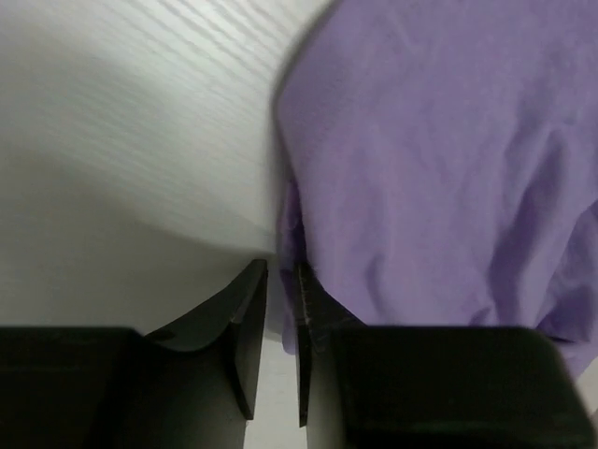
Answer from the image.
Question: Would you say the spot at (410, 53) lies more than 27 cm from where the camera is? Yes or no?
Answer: no

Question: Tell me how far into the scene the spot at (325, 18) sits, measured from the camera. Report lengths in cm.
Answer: 12 cm

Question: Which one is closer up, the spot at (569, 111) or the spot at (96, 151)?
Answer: the spot at (96, 151)

